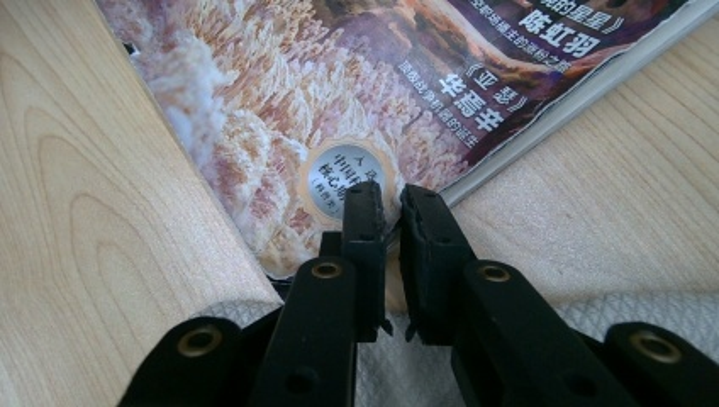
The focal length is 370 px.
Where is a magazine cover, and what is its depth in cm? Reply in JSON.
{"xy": [323, 95], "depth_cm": 12.2}
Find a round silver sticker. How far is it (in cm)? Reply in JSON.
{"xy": [345, 165], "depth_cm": 11.8}
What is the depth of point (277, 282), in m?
0.118
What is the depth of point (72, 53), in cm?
14.7
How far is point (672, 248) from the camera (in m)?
0.108
